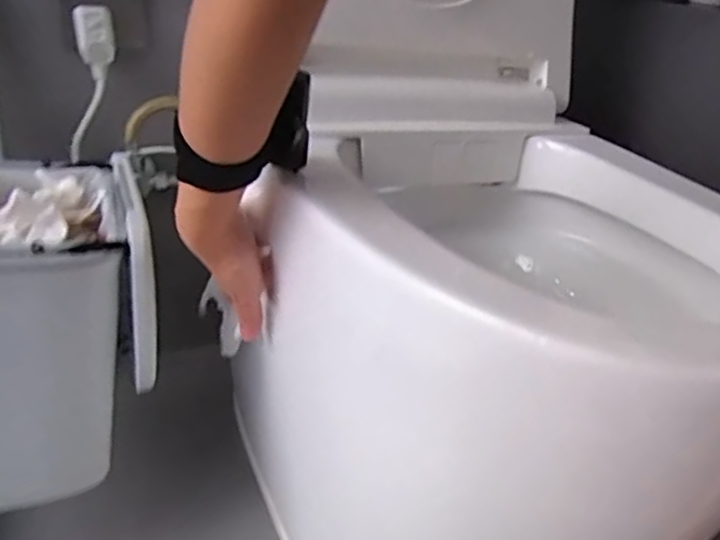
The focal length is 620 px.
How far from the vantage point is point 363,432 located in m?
0.57

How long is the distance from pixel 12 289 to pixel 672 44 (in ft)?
3.47

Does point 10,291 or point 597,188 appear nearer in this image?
point 10,291

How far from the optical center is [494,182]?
0.65 meters

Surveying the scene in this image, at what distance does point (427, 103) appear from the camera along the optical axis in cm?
62.0

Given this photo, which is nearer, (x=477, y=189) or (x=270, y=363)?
(x=270, y=363)

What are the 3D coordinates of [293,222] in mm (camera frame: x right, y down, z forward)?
(-51, -40, 516)

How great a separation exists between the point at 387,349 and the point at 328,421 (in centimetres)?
8.3

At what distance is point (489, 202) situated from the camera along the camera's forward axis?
659 mm

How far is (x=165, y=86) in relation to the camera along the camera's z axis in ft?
2.65

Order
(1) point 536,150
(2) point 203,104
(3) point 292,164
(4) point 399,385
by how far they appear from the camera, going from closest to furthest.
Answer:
(2) point 203,104, (3) point 292,164, (4) point 399,385, (1) point 536,150

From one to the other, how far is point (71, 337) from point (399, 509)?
1.007 ft

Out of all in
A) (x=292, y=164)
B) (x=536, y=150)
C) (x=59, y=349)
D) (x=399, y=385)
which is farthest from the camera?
(x=536, y=150)

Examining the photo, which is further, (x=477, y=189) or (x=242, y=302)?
(x=477, y=189)

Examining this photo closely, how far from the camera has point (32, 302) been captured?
1.562ft

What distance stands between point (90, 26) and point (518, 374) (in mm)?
580

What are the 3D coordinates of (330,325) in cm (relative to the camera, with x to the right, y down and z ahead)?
(-2.3, 4.9, 56.1)

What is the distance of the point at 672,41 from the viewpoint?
3.345 ft

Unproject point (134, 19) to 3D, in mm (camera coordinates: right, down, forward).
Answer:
(-249, -283, 722)

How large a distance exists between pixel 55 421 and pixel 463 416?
0.34 metres

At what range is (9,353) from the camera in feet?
1.61

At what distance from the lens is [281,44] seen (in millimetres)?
316

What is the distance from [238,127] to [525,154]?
1.267 ft
